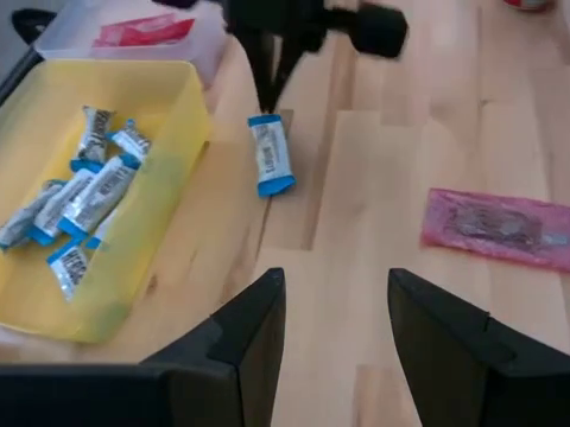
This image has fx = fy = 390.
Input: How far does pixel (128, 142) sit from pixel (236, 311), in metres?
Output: 0.350 m or so.
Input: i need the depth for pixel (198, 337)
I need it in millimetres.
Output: That's 67 mm.
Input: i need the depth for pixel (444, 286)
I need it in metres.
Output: That's 0.269 m.
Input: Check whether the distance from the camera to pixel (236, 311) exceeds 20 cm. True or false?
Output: False
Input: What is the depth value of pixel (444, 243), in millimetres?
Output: 285 mm.
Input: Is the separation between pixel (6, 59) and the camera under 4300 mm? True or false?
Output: True
